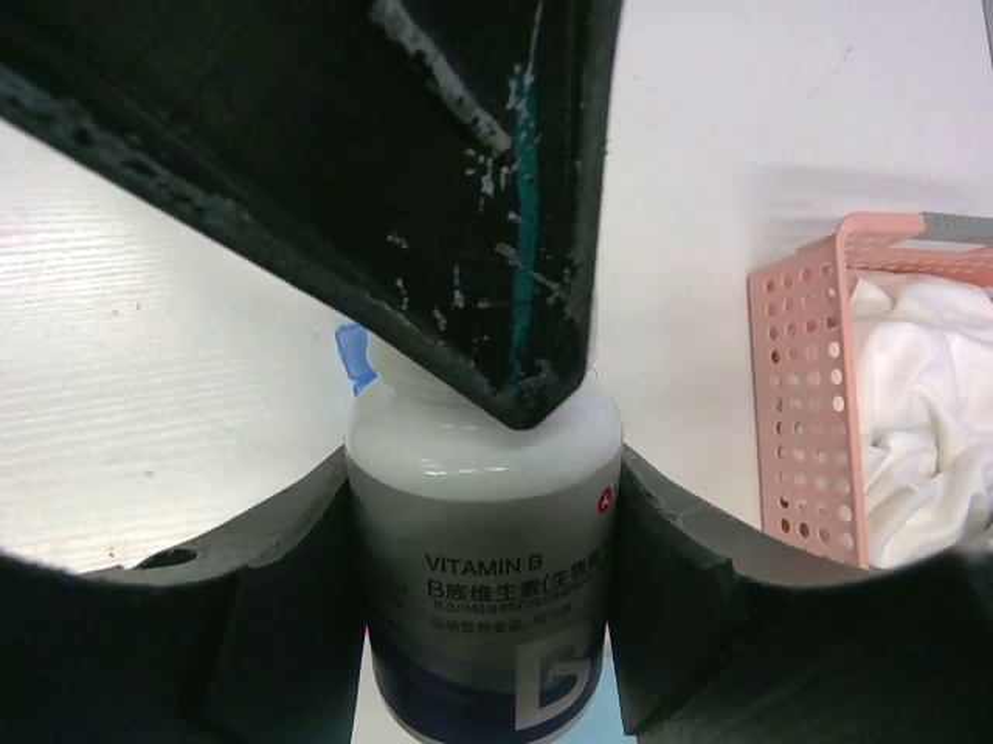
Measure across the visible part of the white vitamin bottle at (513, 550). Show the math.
True size ≈ 4.3 cm
Opposite edges: (362, 536), (607, 559)
Size in pixels = sqrt((607 - 362)^2 + (559 - 536)^2) = 246 px
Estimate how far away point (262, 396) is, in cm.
30.6
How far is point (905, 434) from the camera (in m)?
0.337
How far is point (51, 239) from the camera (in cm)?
28.3
